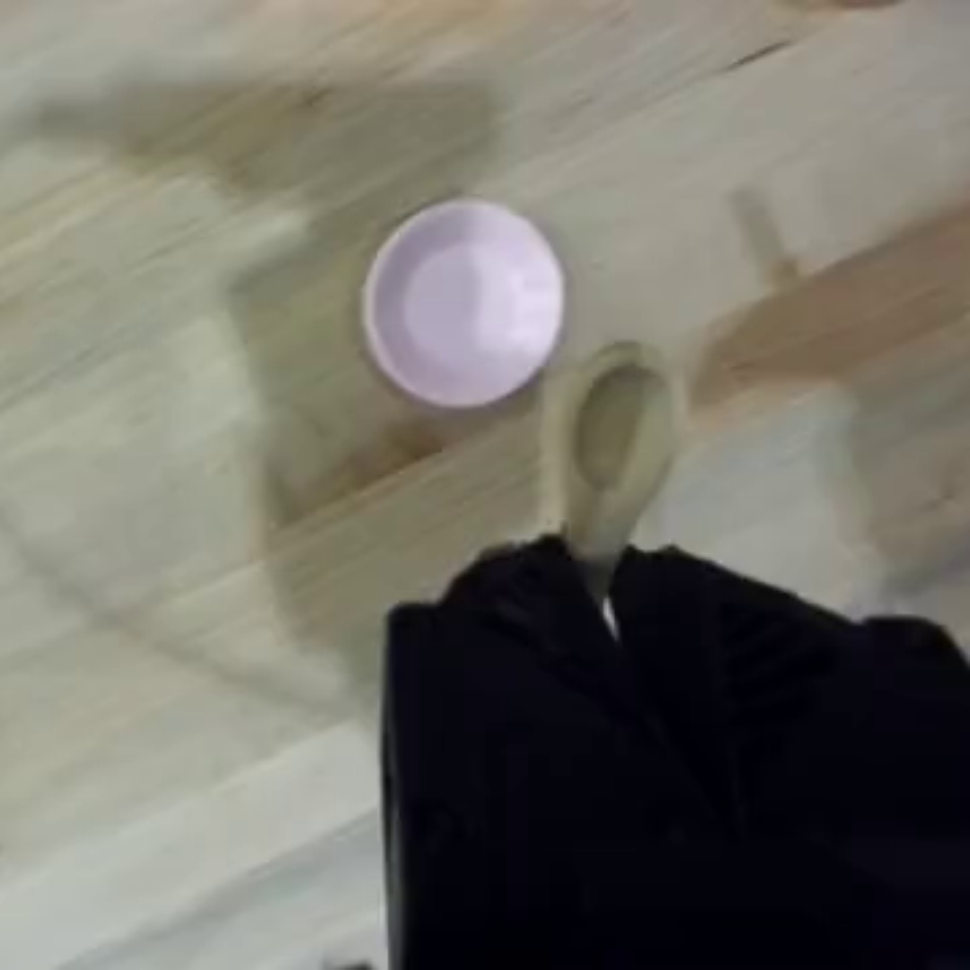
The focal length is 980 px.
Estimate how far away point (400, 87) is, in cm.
37.5
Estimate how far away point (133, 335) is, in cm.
38.5
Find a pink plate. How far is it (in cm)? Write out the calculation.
Position in the image: (464, 286)
Edge pixels: (391, 377), (538, 231)
Size in pixels = √((538 - 391)² + (377 - 231)²) = 207 px
Physical size ≈ 8.0 cm
Distance from the camera = focal length · physical size / size in pixels = 980 · 8.0 / 207 = 37.9 cm
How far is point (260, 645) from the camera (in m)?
0.420
